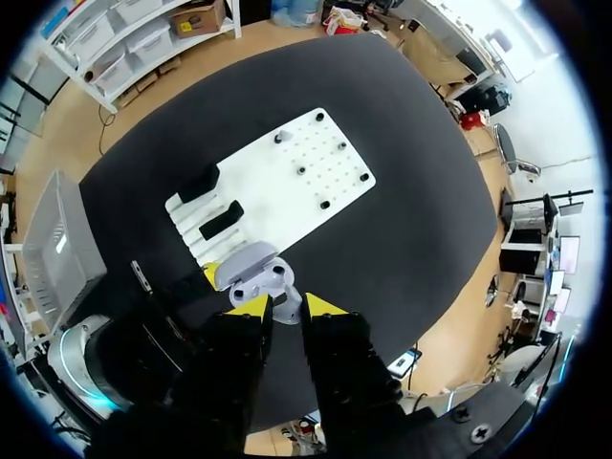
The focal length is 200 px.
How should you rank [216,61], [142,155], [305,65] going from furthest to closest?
[216,61]
[305,65]
[142,155]

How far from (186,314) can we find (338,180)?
0.318 metres

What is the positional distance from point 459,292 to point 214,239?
0.525 metres

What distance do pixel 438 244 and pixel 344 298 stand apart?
224mm

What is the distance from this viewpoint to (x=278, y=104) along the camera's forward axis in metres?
0.298

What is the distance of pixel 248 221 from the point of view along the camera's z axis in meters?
0.277

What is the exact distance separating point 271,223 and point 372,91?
0.332 meters

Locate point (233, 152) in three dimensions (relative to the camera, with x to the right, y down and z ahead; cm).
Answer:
(-9.2, -10.7, 28.5)

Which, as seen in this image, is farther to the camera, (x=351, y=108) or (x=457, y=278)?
(x=457, y=278)

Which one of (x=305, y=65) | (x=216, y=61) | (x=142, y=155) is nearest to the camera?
(x=142, y=155)

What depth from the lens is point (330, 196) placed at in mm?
294

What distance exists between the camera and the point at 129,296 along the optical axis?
249mm

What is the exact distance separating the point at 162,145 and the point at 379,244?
0.399m

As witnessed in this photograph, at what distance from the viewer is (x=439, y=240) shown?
1.080 feet

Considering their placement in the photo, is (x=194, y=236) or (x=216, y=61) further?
(x=216, y=61)

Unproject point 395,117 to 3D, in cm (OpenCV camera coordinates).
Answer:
(20.2, -21.2, 32.8)

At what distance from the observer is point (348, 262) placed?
301 millimetres

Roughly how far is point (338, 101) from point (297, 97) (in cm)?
7.5

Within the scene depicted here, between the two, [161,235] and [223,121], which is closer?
[161,235]

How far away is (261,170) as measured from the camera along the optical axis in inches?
11.12

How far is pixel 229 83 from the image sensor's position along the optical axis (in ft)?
0.947

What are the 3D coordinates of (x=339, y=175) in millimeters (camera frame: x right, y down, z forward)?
(69, -72, 297)

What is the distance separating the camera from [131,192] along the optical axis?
0.849 ft
